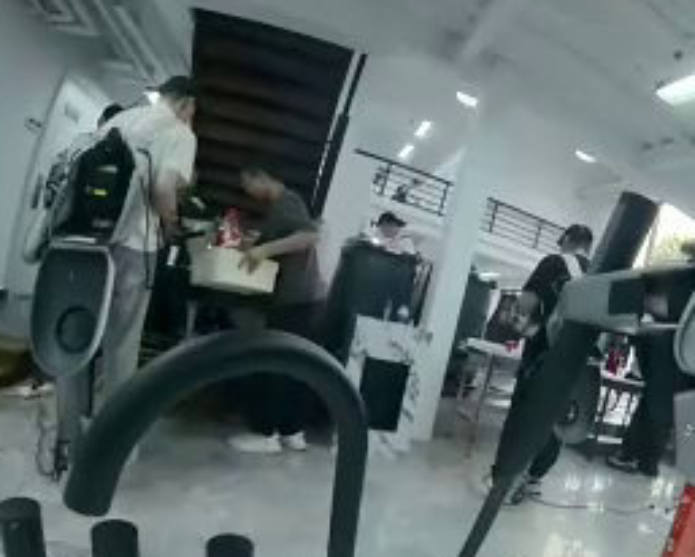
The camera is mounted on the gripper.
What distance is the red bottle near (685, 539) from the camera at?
0.362 m

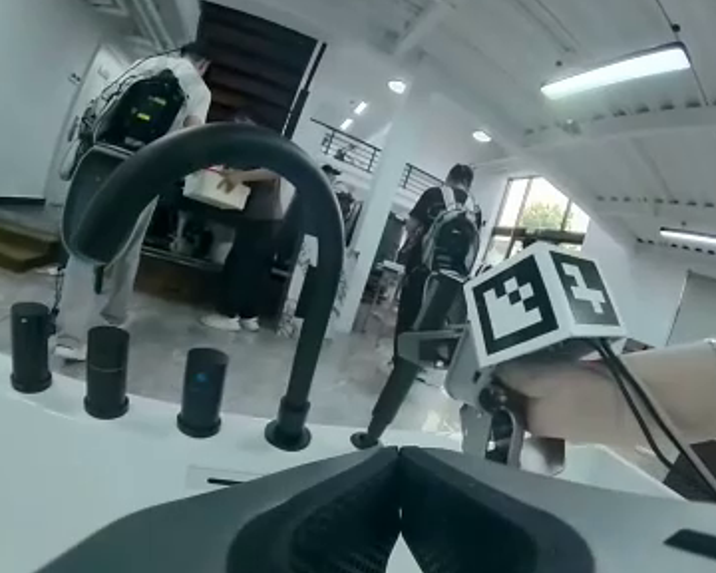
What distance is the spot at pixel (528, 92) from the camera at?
2.638 m

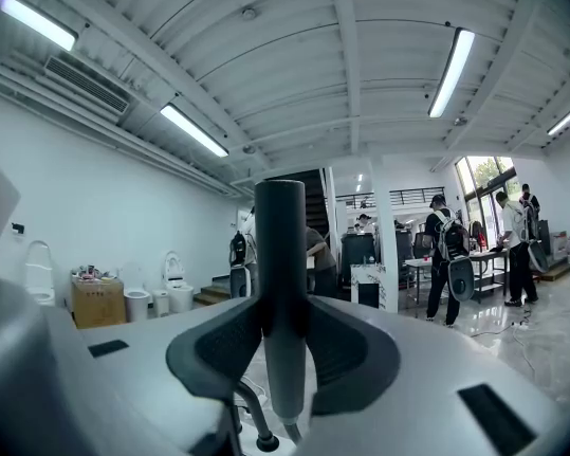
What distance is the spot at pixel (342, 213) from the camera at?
3.924 m

